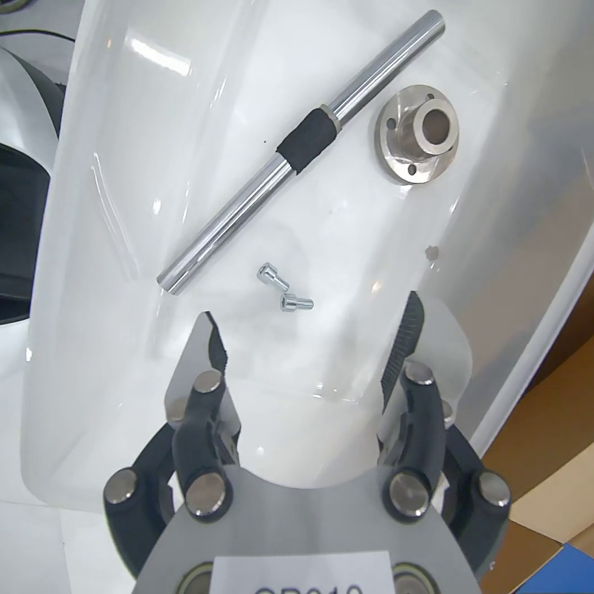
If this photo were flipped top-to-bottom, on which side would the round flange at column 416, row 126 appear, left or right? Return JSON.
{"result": "right"}
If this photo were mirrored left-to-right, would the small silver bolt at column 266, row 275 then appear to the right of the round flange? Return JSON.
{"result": "yes"}
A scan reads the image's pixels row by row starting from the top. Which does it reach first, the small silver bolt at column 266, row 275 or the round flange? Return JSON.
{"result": "the round flange"}
